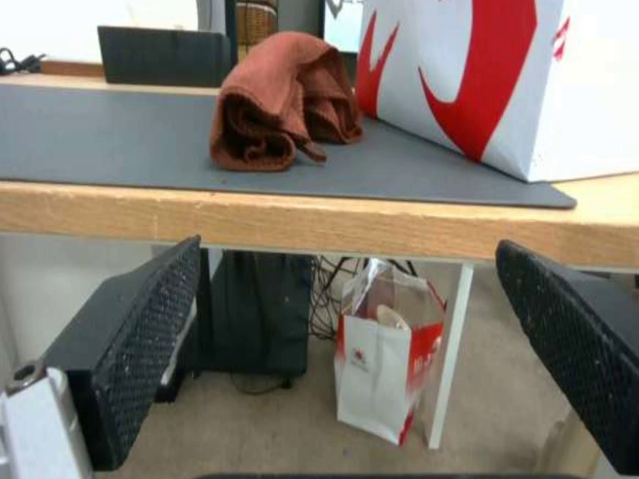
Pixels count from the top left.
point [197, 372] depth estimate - 121cm
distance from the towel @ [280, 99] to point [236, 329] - 109cm
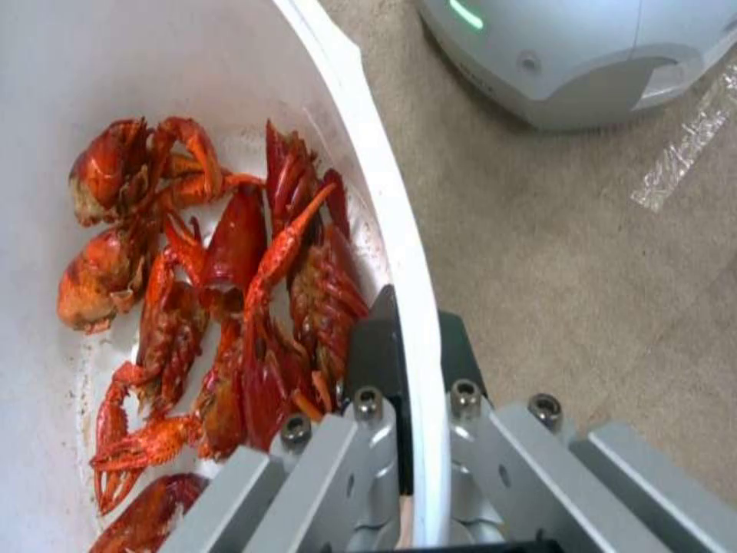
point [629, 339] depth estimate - 61cm
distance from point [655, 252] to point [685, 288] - 6cm
